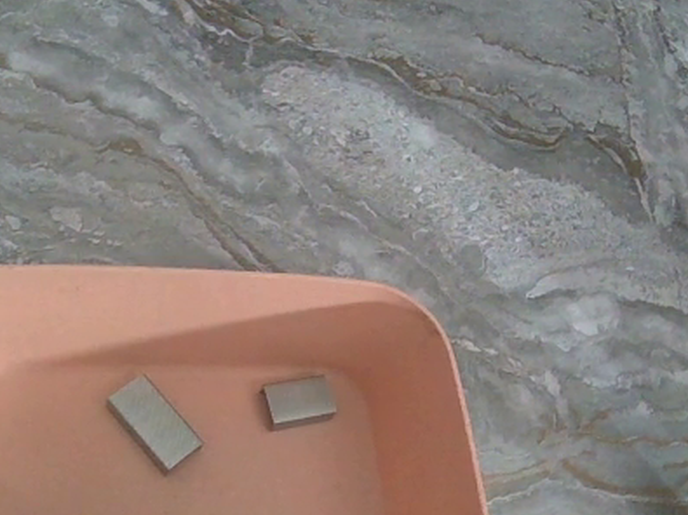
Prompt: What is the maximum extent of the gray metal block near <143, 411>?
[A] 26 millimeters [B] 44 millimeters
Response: A

